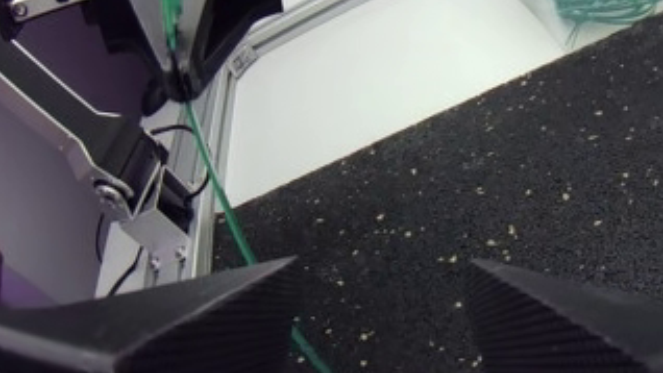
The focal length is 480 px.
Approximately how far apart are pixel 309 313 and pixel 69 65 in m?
1.899

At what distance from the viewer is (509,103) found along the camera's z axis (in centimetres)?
42.3

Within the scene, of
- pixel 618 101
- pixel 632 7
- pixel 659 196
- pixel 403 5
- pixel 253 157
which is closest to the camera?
pixel 659 196

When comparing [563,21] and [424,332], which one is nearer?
[424,332]

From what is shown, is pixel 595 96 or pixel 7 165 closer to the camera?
pixel 595 96

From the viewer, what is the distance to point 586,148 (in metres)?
0.349

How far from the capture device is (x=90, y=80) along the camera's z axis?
1.901 metres

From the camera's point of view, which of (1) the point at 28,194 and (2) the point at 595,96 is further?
(1) the point at 28,194

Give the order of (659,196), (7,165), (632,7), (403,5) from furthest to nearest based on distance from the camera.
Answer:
(7,165) → (403,5) → (632,7) → (659,196)

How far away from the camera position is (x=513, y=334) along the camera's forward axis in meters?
0.090

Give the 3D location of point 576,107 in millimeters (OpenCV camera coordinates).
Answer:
(217, -68, 378)

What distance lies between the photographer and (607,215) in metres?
0.305

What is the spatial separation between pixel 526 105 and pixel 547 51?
0.324 feet

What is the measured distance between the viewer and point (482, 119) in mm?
427

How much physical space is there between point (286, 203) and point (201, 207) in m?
0.107

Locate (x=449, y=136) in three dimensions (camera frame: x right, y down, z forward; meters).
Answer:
(0.111, -0.047, 0.437)

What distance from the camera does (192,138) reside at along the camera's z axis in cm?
63.7

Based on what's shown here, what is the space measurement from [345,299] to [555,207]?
0.183 metres

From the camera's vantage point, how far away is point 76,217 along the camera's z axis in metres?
1.567

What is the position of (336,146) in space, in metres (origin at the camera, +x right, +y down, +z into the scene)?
(0.006, -0.044, 0.528)

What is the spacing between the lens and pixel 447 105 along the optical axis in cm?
48.0

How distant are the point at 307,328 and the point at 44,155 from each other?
5.089ft
